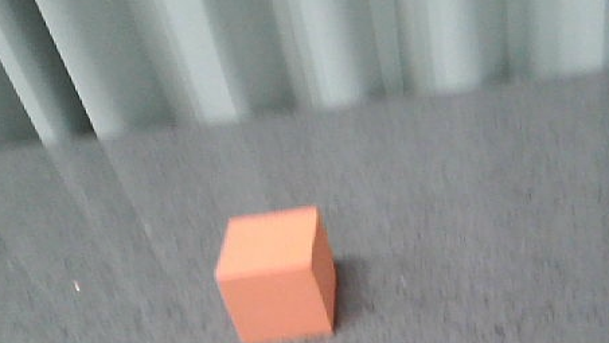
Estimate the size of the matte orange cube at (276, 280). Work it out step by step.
Real span ≈ 8.4 cm
Edges: (267, 214), (285, 337)
Span in the image = √((285 - 267)² + (337 - 214)²) = 124 px
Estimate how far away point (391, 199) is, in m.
0.547
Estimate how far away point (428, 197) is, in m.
0.543
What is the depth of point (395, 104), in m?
0.694
